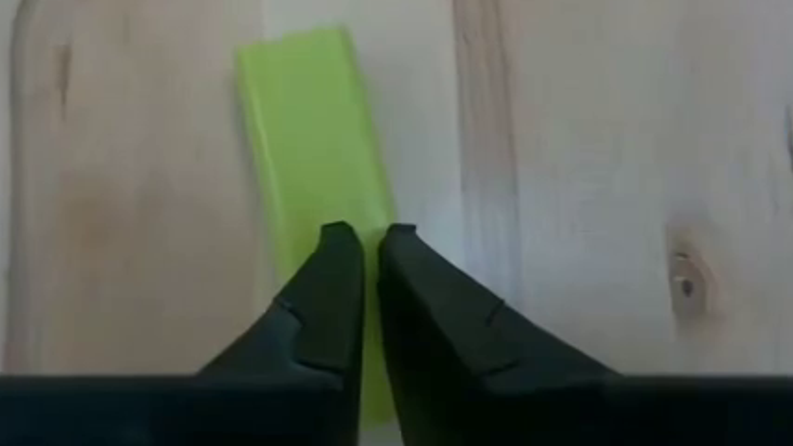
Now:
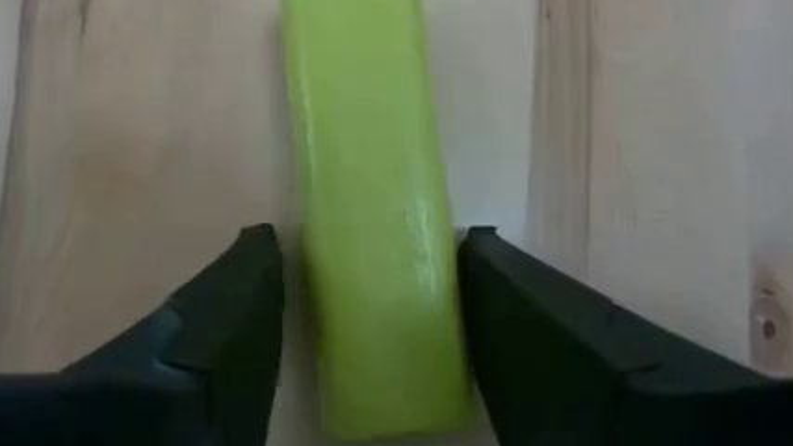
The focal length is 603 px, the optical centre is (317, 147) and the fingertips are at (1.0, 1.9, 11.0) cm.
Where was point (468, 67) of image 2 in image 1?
[401, 96]
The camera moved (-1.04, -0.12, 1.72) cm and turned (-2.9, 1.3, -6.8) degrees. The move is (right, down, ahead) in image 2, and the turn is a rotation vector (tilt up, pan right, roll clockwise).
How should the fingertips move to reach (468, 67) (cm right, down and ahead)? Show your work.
Same point in image 1: (401, 96)
Lens distortion: small
With the camera's turn undone = (401, 96) rotated by (2.9, -1.3, 6.8) degrees = (395, 75)
Disparity in x = 395 - 468 = -73 px
Pixels from centre = 395 - 317 = 78 px
Depth = (focal length * move right - pixels from centre * move ahead) / disparity = (603 * (-1.04) - 78 * 1.72) / (-73) = (-627.12 - 134.16) / (-73) = -761.28 / (-73) = 10.4 cm
Right of the camera = (x - centre x) * depth / focal length = (468 - 317) * 10.4 / 603 = 2.6 cm
Down from the camera = (y - centre y) * depth / focal length = (67 - 147) * 10.4 / 603 = -1.4 cm
From the fingertips = (right, down, depth) - fingertips = (2.6, -1.4, 10.4) - (1.0, 1.9, 11.0) = (1.6, -3.3, -0.6) cm
Between the fingers? no
